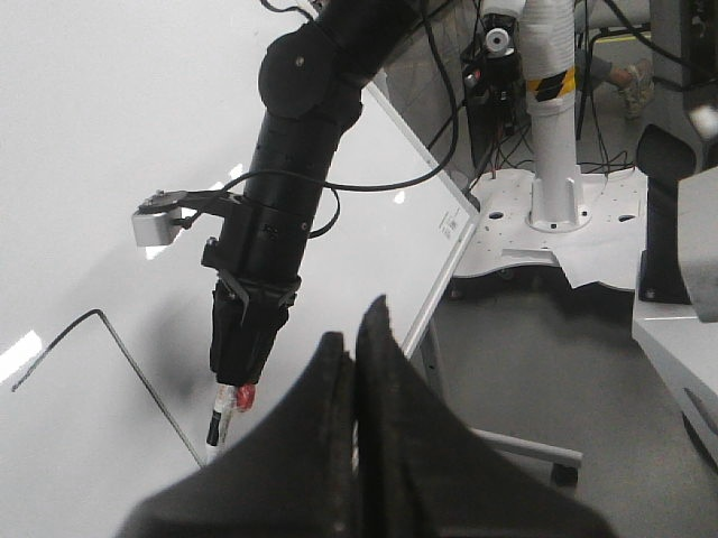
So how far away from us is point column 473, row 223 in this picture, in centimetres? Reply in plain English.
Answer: In this image, the depth of point column 473, row 223 is roughly 86.2 centimetres.
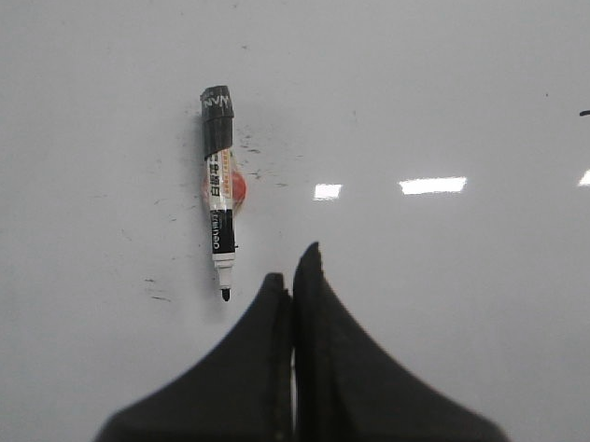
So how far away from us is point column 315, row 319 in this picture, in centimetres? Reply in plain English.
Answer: In this image, the depth of point column 315, row 319 is roughly 9.4 centimetres.
